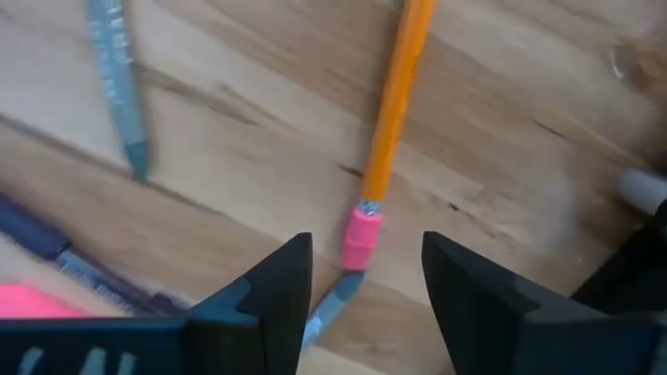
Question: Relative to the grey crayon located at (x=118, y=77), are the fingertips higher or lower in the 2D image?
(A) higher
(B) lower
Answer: (B) lower

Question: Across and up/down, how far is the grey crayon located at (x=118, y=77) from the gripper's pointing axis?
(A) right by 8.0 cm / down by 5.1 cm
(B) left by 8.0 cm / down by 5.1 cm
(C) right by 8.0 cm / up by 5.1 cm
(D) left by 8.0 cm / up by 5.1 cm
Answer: (D) left by 8.0 cm / up by 5.1 cm

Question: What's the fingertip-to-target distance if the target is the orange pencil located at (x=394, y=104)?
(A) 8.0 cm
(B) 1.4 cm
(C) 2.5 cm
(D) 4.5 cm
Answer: (D) 4.5 cm

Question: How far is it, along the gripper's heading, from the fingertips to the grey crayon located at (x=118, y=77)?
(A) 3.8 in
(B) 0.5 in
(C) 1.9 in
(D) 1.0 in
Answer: (B) 0.5 in

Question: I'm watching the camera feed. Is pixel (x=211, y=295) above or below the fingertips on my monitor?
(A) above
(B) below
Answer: (B) below

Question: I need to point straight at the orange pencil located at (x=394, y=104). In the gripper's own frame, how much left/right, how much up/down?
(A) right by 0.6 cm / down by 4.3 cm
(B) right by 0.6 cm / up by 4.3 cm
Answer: (B) right by 0.6 cm / up by 4.3 cm

